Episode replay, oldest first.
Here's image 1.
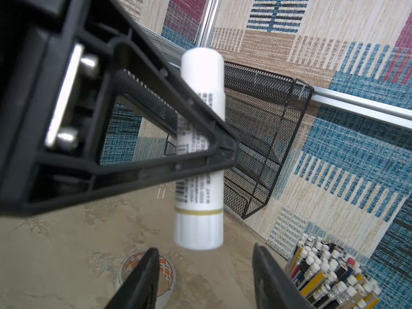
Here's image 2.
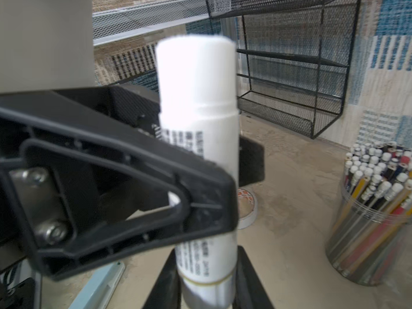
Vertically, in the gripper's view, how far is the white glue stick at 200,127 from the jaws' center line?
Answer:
Up 6.8 centimetres
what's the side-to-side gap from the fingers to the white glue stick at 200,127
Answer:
Left 0.1 centimetres
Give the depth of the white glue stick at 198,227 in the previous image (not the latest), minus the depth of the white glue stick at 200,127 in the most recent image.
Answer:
3.6 centimetres
